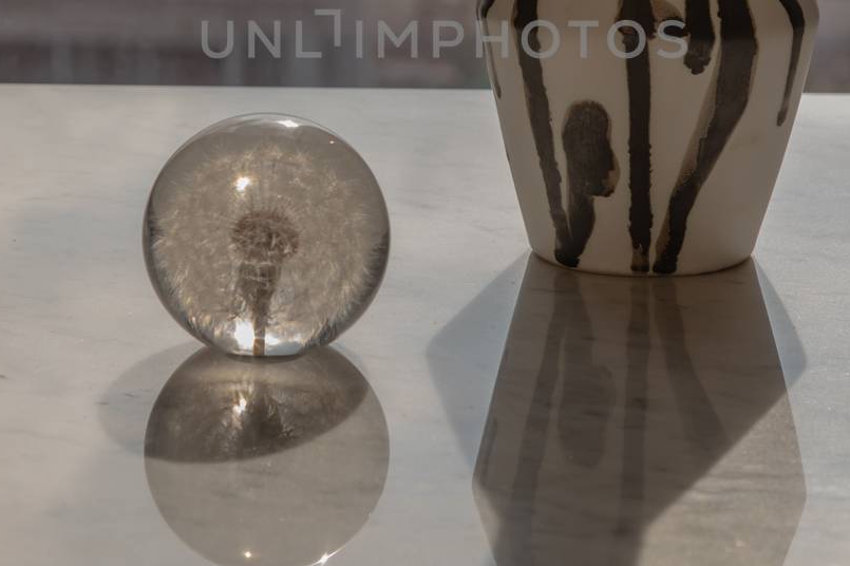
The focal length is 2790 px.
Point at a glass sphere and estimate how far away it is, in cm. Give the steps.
Location: (265, 236)
Edges: (145, 233), (390, 237)
Span in the image = √((390 - 145)² + (237 - 233)²) = 245 px
True span ≈ 7.9 cm
Depth = focal length × true span / span in the image = 2790 × 7.9 / 245 = 90.0 cm
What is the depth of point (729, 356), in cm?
92.0
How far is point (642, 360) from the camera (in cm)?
91.5
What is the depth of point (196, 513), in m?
0.794
